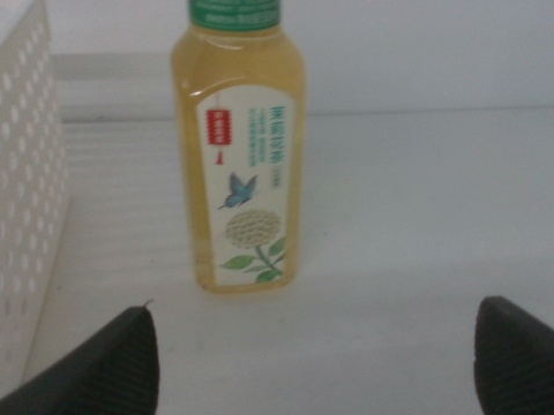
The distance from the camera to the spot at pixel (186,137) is 24cm.
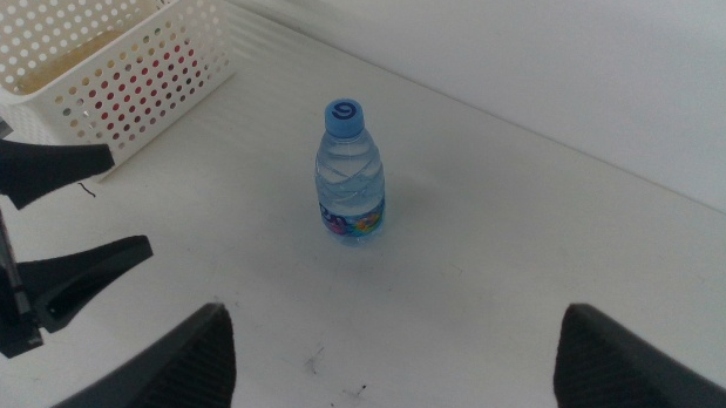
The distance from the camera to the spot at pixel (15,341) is 27cm.
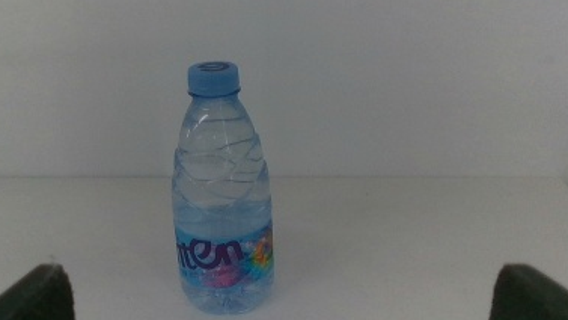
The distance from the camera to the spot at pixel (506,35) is 59cm.
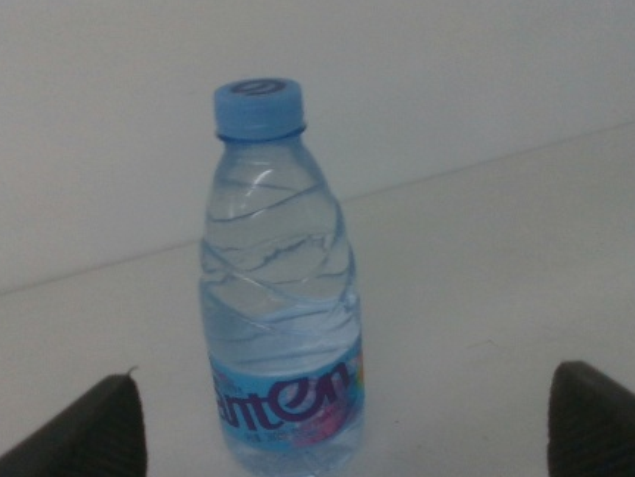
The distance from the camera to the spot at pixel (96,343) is 40cm.
